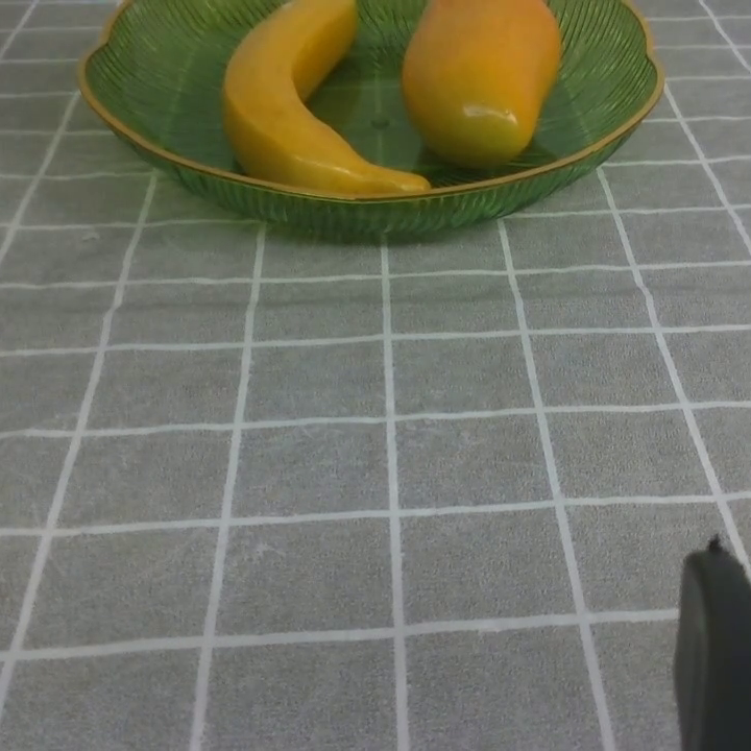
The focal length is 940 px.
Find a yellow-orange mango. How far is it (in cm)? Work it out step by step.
Location: (485, 45)
Edges: (402, 83), (554, 83)
Size in pixels = 554 − 402 = 152 px
Actual size ≈ 6.4 cm
Distance from the camera = focal length × actual size / size in pixels = 940 × 6.4 / 152 = 39.6 cm
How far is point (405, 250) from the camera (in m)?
0.36
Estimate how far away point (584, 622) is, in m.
0.24
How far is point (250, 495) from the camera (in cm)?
27.3
